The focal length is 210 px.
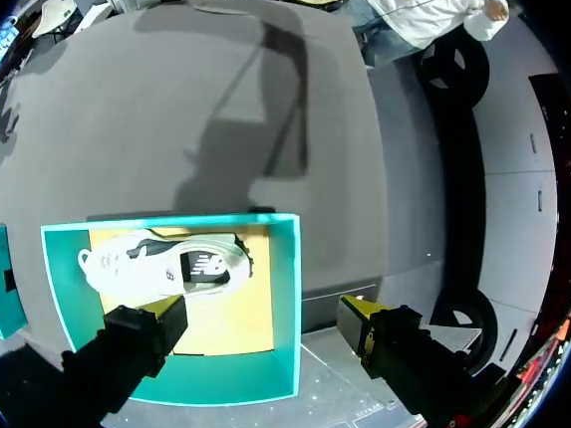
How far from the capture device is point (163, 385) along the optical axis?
222mm

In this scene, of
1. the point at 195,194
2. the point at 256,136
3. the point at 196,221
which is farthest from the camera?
the point at 256,136

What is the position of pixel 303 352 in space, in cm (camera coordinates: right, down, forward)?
(4.5, 30.9, 39.7)

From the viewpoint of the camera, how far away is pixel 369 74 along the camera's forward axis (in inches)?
55.01

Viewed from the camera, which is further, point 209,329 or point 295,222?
point 209,329

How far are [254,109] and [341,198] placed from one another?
24.6 centimetres

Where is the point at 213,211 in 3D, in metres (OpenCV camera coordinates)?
(-0.123, -0.005, 0.349)

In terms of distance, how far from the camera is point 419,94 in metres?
1.580

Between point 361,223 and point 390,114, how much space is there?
147.9 cm

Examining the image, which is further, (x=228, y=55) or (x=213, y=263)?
(x=228, y=55)

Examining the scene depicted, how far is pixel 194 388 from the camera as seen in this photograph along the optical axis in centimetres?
23.6

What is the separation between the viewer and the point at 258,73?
0.367 metres

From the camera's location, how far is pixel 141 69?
0.292m

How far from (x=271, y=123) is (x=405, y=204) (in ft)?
4.795

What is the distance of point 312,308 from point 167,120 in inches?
18.43

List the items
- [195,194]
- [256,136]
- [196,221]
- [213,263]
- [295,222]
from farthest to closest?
[256,136], [195,194], [213,263], [295,222], [196,221]

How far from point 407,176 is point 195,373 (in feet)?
5.767

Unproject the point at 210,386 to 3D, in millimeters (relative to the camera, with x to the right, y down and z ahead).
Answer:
(-121, 290, 249)

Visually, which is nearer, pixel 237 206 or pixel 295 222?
pixel 295 222

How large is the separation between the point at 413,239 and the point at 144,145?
5.922 feet

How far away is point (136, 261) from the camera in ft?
0.776

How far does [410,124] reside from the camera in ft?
4.948

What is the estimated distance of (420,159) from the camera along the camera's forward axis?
1533mm
